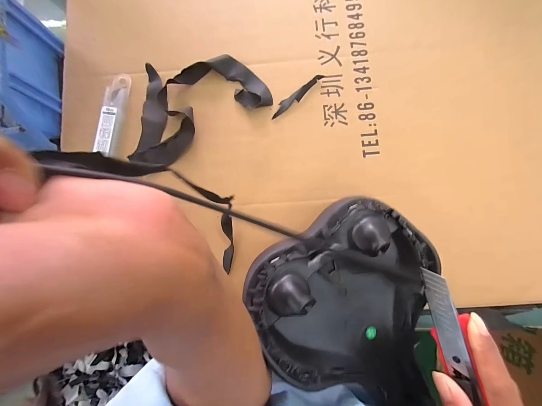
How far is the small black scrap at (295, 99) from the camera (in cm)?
27.7
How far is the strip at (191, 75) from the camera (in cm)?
27.4
